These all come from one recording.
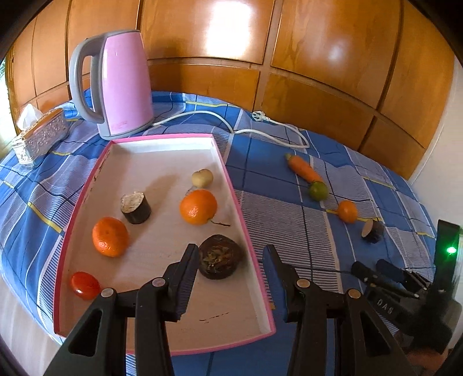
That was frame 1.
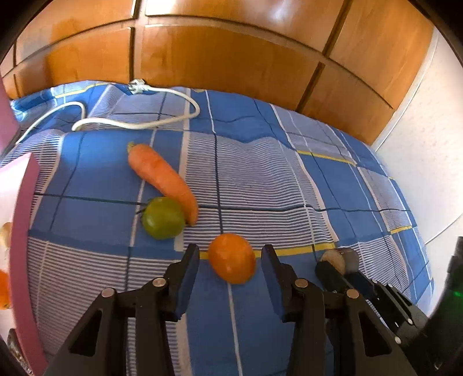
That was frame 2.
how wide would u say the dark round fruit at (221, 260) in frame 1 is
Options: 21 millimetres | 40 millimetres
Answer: 40 millimetres
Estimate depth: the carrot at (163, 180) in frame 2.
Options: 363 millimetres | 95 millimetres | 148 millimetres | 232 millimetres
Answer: 148 millimetres
